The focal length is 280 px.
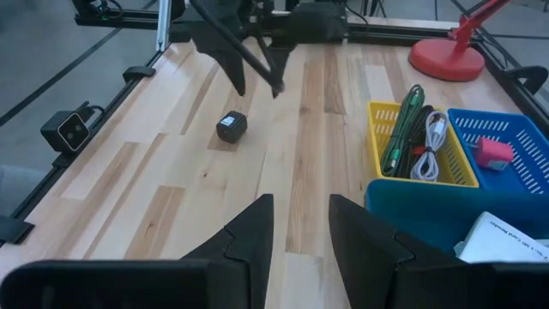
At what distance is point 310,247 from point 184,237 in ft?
0.477

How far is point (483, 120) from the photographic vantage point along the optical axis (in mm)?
407

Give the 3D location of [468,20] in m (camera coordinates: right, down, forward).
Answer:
(0.386, -0.272, 0.553)

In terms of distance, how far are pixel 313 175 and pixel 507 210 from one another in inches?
8.85

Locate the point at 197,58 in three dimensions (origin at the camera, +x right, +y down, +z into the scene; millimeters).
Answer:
(-170, -214, 612)

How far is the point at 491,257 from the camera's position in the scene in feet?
0.905

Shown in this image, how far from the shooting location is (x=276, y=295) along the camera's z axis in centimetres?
28.1

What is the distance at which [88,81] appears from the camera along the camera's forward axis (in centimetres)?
201.3

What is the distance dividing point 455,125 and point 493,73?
0.339 meters

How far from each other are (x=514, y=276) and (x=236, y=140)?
15.87 inches

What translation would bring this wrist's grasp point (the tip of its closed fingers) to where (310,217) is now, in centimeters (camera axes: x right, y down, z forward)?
(3.3, 5.7, 23.5)

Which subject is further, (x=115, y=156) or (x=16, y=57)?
(x=16, y=57)

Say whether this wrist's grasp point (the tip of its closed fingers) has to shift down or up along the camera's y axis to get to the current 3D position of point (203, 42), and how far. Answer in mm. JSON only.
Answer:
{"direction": "up", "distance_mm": 145}

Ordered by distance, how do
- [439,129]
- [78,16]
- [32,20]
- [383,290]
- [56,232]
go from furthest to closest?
[32,20] → [78,16] → [439,129] → [56,232] → [383,290]

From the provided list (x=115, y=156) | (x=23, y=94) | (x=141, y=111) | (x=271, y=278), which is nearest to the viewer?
(x=271, y=278)

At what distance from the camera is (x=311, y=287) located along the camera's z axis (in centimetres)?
28.8

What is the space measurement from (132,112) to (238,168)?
0.755ft

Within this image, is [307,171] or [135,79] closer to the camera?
[307,171]

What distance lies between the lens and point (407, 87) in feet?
1.802

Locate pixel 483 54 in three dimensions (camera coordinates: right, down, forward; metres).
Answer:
(0.472, -0.231, 0.629)

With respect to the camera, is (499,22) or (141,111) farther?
(499,22)

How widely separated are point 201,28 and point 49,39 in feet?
10.043

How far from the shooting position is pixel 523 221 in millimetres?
319

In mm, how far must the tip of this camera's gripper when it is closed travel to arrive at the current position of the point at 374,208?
247

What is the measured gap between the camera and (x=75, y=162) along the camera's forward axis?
1.298 feet

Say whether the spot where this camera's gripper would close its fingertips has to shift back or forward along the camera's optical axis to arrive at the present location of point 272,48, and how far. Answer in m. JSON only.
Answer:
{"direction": "forward", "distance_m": 0.186}

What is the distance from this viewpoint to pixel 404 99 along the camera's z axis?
404 millimetres
